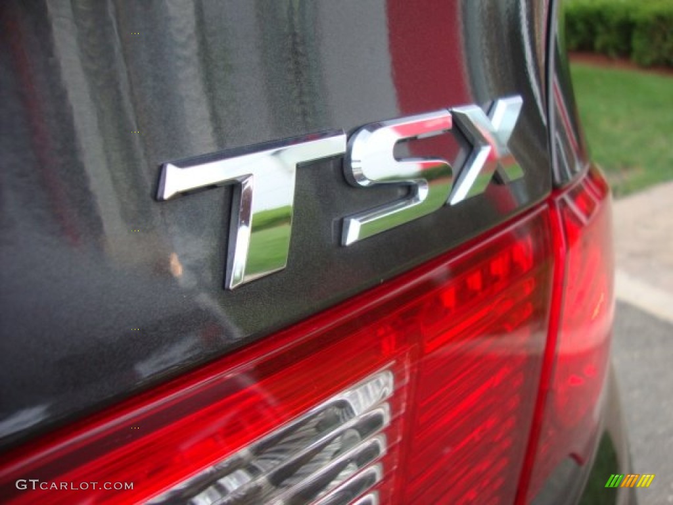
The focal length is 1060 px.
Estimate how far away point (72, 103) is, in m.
0.268
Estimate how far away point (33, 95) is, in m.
0.263
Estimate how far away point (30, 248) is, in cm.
26.6
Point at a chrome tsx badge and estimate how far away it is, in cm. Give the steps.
Location: (359, 169)
Edge pixels: (160, 198), (507, 142)
Apparent size = sqrt((507 - 160)^2 + (198 - 142)^2) = 351 px
Actual size ≈ 10.4 cm
Distance from the camera = focal length * actual size / apparent size = 1060 * 10.4 / 351 = 31.4 cm
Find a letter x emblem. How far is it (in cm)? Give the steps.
Location: (486, 146)
Edge pixels: (472, 196), (501, 99)
Apparent size = sqrt((501 - 472)^2 + (196 - 99)^2) = 101 px
Actual size ≈ 3.3 cm
Distance from the camera = focal length * actual size / apparent size = 1060 * 3.3 / 101 = 34.6 cm
